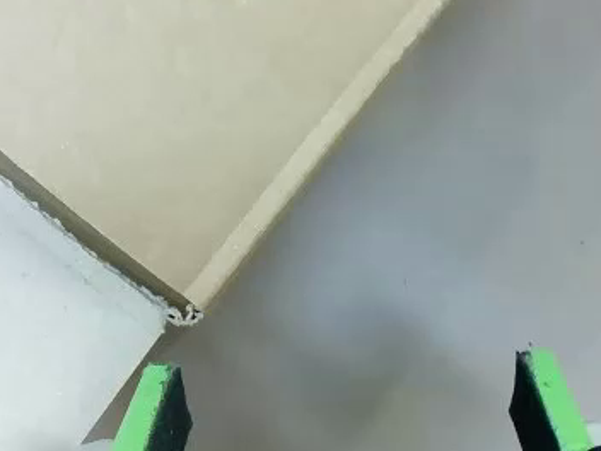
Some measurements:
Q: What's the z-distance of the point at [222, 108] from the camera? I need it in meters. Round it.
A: 0.14
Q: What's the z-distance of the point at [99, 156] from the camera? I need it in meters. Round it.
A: 0.13
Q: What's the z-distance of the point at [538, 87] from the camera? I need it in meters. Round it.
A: 0.27
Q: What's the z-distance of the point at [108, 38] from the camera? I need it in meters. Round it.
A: 0.13
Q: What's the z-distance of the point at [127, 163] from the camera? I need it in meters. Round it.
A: 0.14
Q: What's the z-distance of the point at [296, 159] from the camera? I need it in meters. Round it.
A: 0.15
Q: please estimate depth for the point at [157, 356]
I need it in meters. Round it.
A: 0.24
